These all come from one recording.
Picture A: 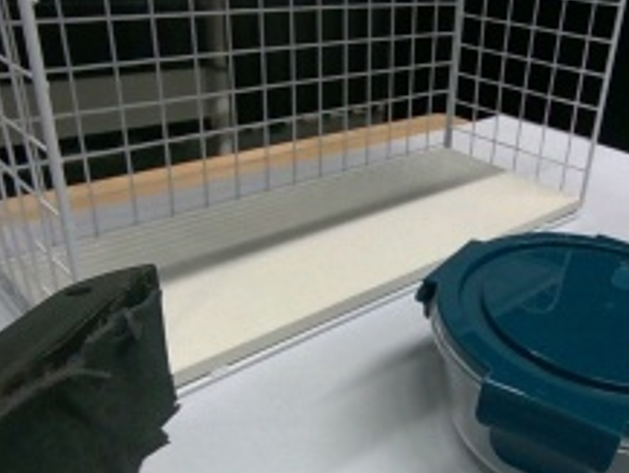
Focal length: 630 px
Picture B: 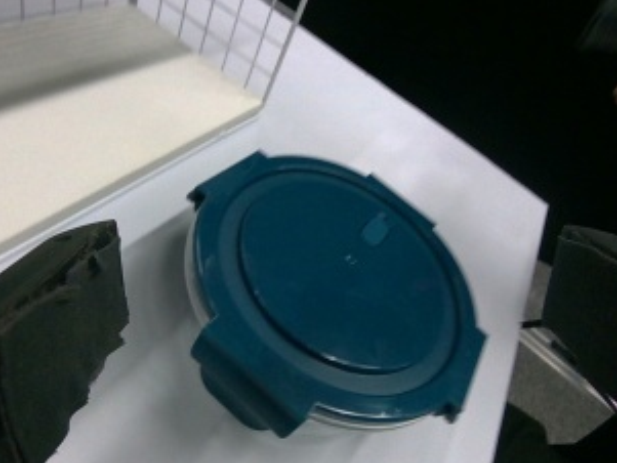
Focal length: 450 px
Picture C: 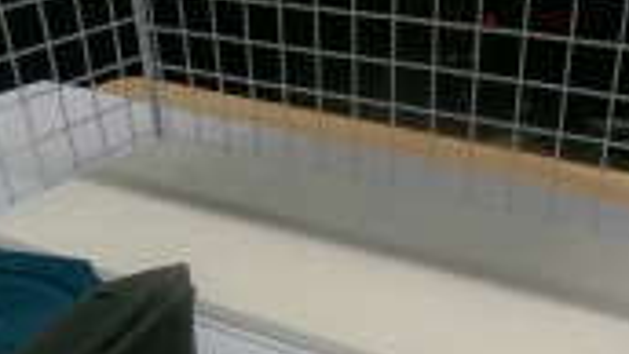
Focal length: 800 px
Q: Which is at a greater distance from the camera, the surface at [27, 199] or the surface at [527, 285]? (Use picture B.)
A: surface at [527, 285]
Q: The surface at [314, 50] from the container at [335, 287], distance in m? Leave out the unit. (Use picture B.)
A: 0.385
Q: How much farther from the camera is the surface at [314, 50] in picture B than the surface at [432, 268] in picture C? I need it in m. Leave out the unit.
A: 0.100
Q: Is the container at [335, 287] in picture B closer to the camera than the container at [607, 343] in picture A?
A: Yes
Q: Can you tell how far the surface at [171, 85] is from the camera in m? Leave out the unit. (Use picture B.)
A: 0.334
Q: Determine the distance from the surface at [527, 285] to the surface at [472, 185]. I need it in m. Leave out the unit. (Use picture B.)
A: 0.119
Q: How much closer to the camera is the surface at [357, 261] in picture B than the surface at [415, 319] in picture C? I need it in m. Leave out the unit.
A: 0.150
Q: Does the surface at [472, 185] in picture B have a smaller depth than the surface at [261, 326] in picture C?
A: No
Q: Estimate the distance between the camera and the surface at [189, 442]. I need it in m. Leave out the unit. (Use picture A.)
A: 0.282
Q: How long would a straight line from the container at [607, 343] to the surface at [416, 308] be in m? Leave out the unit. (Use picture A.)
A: 0.157
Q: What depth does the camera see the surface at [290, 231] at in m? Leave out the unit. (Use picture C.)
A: 0.451
